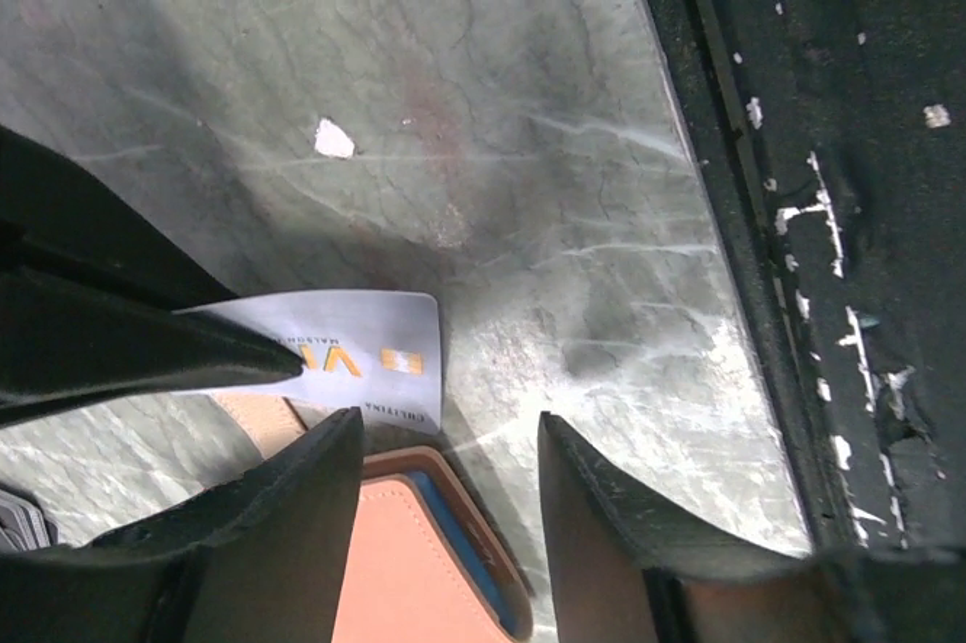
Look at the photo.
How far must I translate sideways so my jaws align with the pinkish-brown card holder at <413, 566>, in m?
Estimate: 0.012m left.

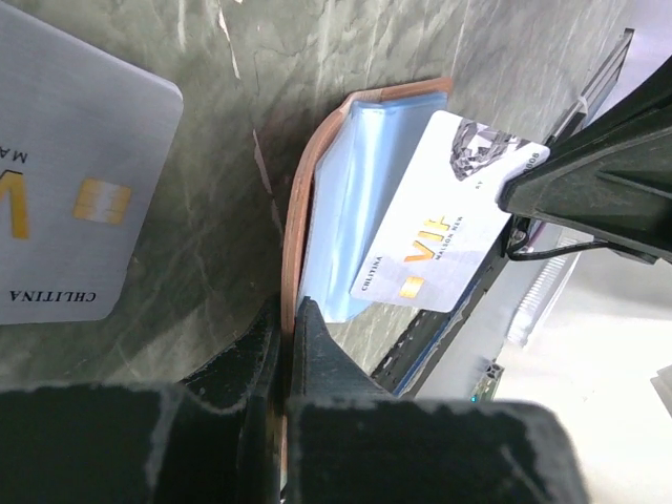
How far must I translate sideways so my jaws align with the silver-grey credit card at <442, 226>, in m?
Estimate: 0.060m right.

